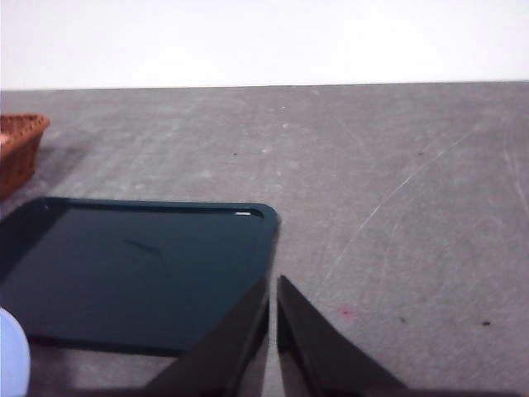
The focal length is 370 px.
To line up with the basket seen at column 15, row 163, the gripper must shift left.
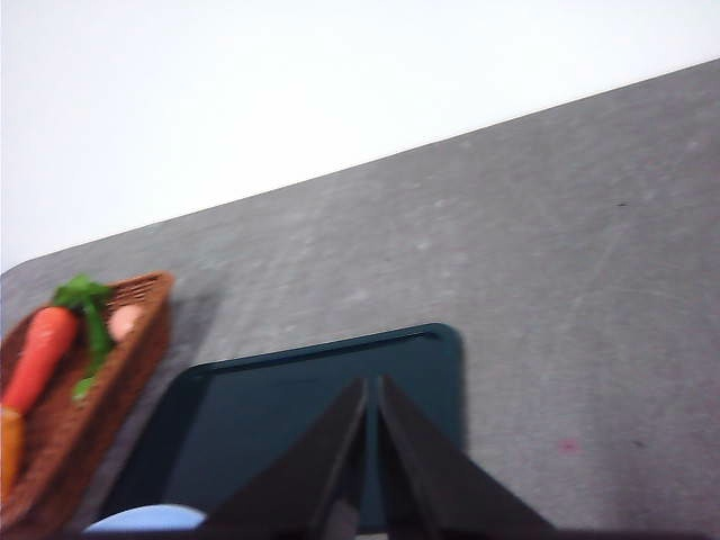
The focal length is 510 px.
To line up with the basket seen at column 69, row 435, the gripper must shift left.
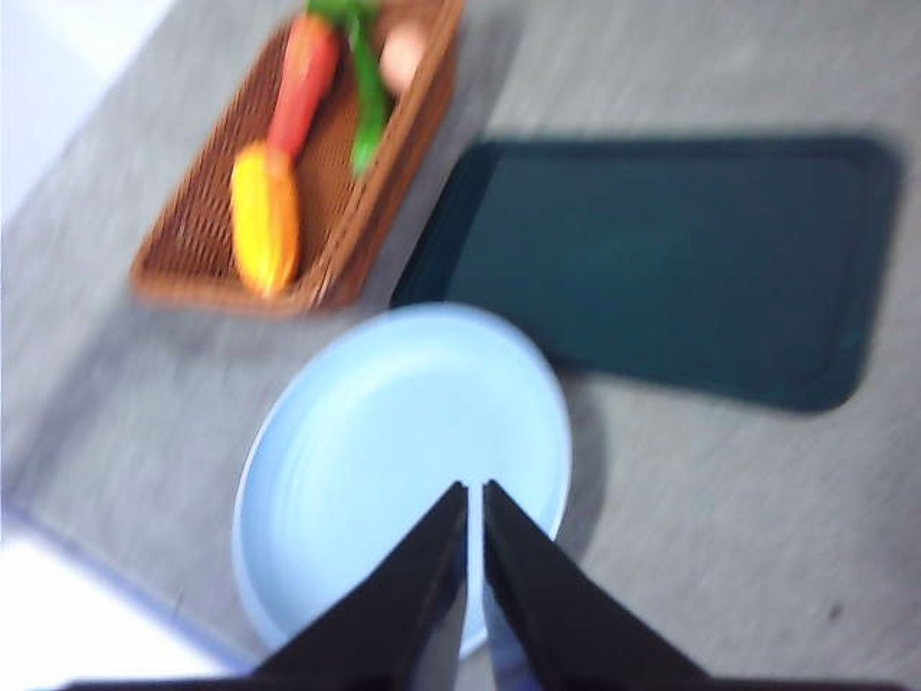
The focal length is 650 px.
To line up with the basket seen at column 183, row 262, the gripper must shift left.
